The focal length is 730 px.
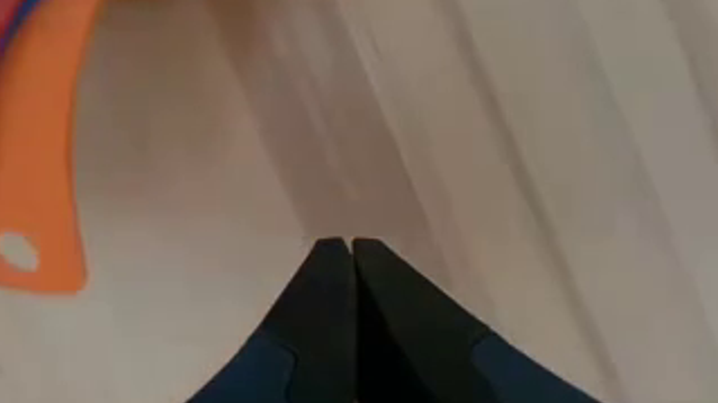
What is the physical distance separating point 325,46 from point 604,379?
9.6 centimetres

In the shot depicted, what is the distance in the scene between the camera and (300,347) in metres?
0.072

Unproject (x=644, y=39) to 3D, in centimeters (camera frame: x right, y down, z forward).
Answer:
(5.8, -3.3, 15.4)

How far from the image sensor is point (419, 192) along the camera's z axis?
0.167 m

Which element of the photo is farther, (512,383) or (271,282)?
(271,282)

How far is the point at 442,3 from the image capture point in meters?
0.158

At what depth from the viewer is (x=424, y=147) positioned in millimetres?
164

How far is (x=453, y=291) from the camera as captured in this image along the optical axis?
0.558 feet

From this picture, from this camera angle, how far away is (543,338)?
16.9 centimetres

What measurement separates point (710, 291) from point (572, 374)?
34mm

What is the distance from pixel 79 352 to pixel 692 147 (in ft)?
0.502

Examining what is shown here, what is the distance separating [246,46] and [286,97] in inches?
0.60

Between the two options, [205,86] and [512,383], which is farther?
[205,86]

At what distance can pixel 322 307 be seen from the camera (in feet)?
0.269

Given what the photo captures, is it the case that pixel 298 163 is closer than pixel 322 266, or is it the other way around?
pixel 322 266

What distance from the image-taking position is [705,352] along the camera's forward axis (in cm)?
16.5

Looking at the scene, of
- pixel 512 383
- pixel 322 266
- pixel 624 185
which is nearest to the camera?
pixel 512 383

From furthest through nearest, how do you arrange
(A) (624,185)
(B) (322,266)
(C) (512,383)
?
(A) (624,185) > (B) (322,266) > (C) (512,383)

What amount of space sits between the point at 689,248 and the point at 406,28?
0.075 metres

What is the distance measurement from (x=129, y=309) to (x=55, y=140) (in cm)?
7.6

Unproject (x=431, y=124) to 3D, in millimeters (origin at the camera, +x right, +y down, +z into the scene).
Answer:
(15, -17, 163)

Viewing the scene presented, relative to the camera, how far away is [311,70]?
16.4 cm

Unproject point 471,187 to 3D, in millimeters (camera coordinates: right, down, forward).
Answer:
(24, -3, 165)
